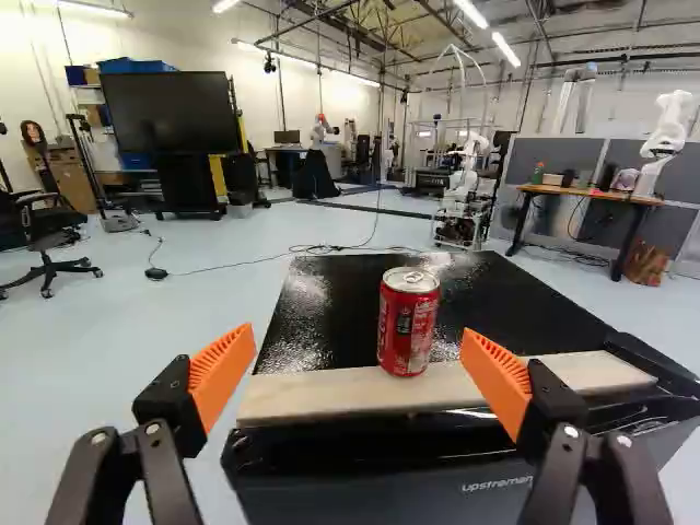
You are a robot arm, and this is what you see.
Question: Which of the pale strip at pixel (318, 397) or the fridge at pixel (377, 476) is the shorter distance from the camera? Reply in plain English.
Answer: Checking the pale strip at pixel (318, 397) against the fridge at pixel (377, 476), the one with less depth is the fridge.

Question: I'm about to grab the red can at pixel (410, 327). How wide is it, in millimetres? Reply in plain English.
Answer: A grasp on the red can at pixel (410, 327) requires a jaw opening of about 52 mm.

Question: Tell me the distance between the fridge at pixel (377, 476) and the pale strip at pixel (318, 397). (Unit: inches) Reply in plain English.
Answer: Straight-line distance, the fridge at pixel (377, 476) to the pale strip at pixel (318, 397): 3.2 in.

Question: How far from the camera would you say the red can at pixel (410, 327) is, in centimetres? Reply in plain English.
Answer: The estimated depth of the red can at pixel (410, 327) from the camera is 24.0 cm.

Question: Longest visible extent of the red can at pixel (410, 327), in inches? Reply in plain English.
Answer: Based on the photo, the length of the red can at pixel (410, 327) is estimated at 4.3 in.

